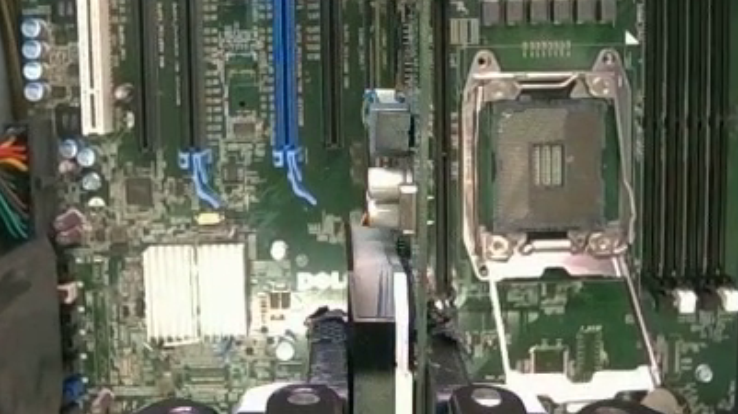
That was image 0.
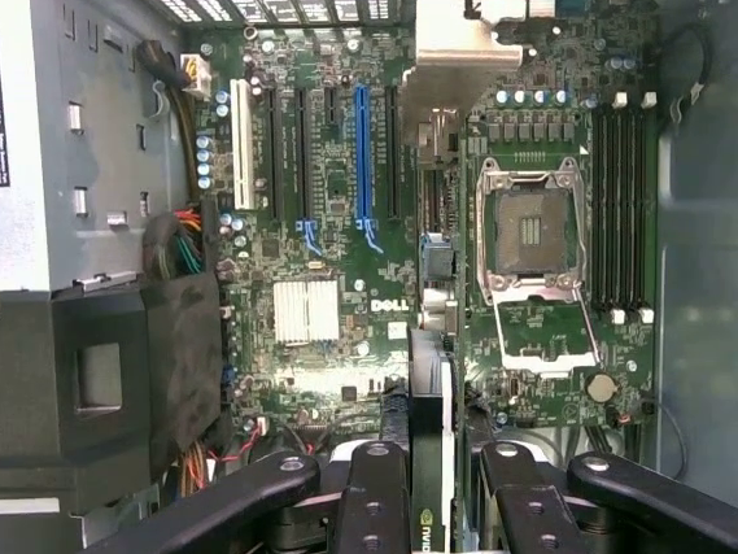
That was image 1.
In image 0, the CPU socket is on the right.
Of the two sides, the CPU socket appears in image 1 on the right.
